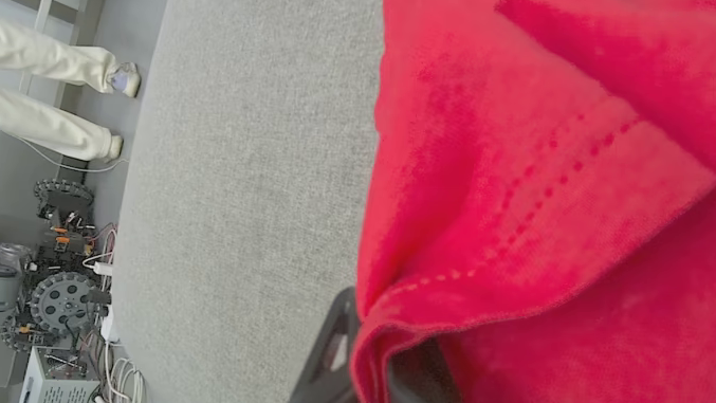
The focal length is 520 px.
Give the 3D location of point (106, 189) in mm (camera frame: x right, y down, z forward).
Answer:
(-1096, -50, 2258)

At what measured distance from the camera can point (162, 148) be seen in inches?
16.35

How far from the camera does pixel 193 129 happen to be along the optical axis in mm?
365

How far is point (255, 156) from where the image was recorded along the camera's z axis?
282 mm

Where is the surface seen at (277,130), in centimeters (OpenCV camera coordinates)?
(-4.1, -3.6, 26.7)

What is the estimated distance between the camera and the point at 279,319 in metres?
0.237

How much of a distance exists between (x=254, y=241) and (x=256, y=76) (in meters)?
0.097

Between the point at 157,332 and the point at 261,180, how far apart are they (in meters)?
0.167

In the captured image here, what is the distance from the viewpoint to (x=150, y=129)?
458 millimetres

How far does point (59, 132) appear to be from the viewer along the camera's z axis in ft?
6.864

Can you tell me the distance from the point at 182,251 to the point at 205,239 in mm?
39

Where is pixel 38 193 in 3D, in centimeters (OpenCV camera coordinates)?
(-130.4, -3.5, 210.4)

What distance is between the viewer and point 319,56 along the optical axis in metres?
0.249

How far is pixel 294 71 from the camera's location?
0.868 ft

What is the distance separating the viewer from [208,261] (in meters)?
0.309

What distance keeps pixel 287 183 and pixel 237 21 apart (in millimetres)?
143
